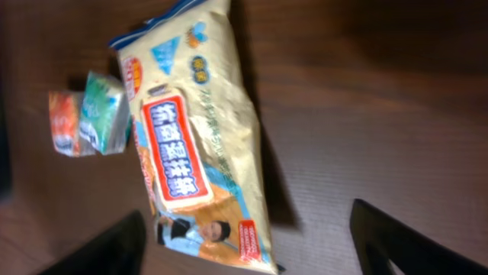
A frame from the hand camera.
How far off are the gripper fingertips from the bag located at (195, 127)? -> 4.6 in.
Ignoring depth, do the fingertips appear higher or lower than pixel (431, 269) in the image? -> Higher.
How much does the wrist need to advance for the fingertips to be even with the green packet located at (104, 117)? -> 6.1 in.
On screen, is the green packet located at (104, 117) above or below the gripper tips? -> Above.
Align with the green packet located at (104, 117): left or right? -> Left.
